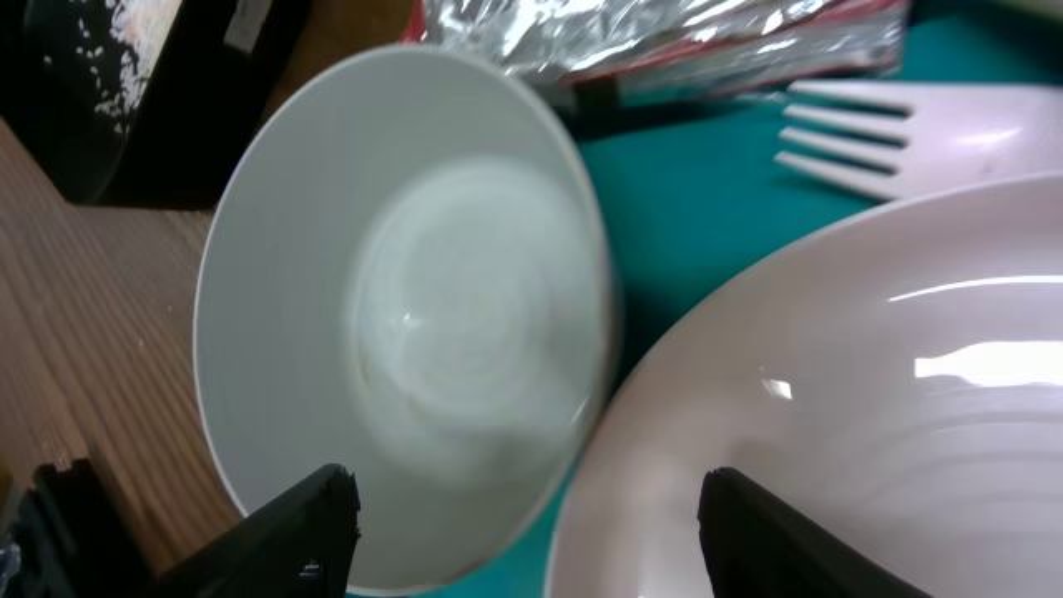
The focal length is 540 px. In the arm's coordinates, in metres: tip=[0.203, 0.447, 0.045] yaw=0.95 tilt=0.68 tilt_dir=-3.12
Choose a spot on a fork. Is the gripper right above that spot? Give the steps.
Fork: at (972, 133)
Where the gripper would land: (578, 466)
Gap right in the picture ≈ 0.077 m
Gap up in the picture ≈ 0.069 m
Picture right, in the arm's axes = (cos(yaw), sin(yaw)) = (cos(0.95), sin(0.95)) = (0.582, 0.813)
Picture up, in the arm's axes = (-sin(yaw), cos(yaw)) = (-0.813, 0.582)
Move = gap right * picture right + gap up * picture up = 0.077 * (0.582, 0.813) + 0.069 * (-0.813, 0.582) = (-0.011, 0.103) m
Target = tip + move = (0.203, 0.447) + (-0.011, 0.103) = (0.192, 0.550) m
Length of the move = sqrt((-0.011)^2 + 0.103^2) = 0.104 m
Lined up (within 0.02 m)? 0.104 >= 0.02, so no
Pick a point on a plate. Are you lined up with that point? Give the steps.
Plate: at (854, 379)
Where the gripper would land: (578, 466)
Gap right in the picture ≈ 0.055 m
Gap up in the picture ≈ 0.020 m
Picture right, in the arm's axes = (cos(yaw), sin(yaw)) = (cos(0.95), sin(0.95)) = (0.582, 0.813)
Picture up, in the arm's axes = (-sin(yaw), cos(yaw)) = (-0.813, 0.582)
Move = gap right * picture right + gap up * picture up = 0.055 * (0.582, 0.813) + 0.020 * (-0.813, 0.582) = (0.016, 0.056) m
Target = tip + move = (0.203, 0.447) + (0.016, 0.056) = (0.219, 0.503) m
Length of the move = sqrt(0.016^2 + 0.056^2) = 0.058 m
Lined up (within 0.02 m)? 0.058 >= 0.02, so no
